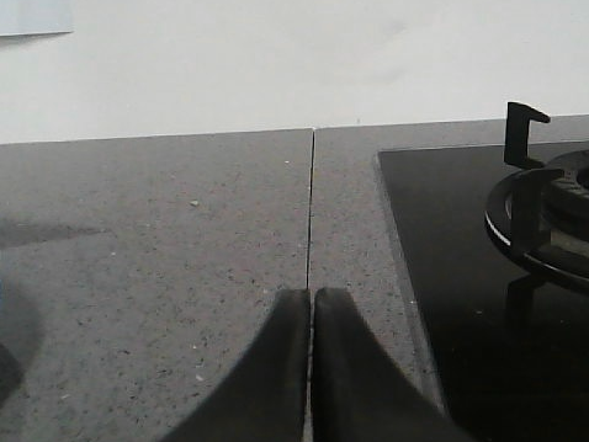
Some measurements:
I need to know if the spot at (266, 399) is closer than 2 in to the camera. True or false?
False

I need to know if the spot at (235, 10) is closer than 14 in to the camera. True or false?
False

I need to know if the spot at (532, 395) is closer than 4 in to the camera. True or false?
False

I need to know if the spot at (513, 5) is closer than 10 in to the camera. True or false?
False

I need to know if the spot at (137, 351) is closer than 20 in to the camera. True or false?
True

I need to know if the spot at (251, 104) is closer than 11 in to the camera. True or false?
False

